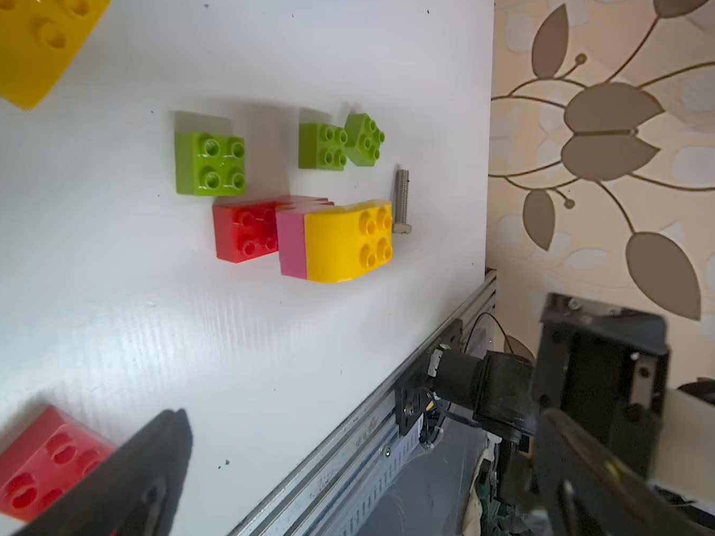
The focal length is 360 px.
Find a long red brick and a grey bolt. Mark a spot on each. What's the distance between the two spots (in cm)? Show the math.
Long red brick: at (41, 461), depth ≈ 14.4 cm
Grey bolt: at (401, 202), depth ≈ 37.7 cm
Difference across the image ≈ 20.6 cm
Depth difference = 37.7 − 14.4 = 23.3 cm
Total distance = √(difference across the image² + depth difference²) = √(20.6² + 23.3²) = 31.1 cm
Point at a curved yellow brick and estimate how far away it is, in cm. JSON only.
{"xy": [16, 11], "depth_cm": 12.7}
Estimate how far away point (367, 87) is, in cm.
32.9
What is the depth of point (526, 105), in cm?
66.5
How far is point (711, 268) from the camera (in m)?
0.55
